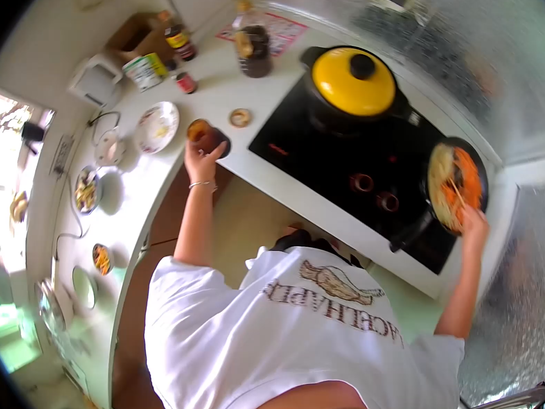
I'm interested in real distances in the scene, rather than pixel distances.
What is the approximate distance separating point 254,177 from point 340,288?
357 mm

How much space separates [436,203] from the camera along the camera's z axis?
1.427ft

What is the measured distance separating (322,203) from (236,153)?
0.869ft

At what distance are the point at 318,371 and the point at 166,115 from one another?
0.685 metres

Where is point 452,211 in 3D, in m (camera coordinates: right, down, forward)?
(0.486, 0.020, 0.426)

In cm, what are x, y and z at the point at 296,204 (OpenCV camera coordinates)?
(6.1, -0.1, 55.1)

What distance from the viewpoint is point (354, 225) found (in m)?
0.539

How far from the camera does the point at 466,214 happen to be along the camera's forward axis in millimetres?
302

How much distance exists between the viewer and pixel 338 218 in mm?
544

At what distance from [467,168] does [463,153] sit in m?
0.044

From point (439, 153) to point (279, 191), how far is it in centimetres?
45.4

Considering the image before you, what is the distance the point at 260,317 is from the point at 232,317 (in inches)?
1.21

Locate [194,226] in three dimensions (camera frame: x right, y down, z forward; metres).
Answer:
(-0.148, 0.042, 0.384)

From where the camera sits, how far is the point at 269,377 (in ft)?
0.485

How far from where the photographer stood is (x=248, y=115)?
22.34 inches

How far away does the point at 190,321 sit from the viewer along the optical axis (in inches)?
7.75

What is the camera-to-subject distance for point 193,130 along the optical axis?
0.391 metres

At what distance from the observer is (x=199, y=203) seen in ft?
1.303
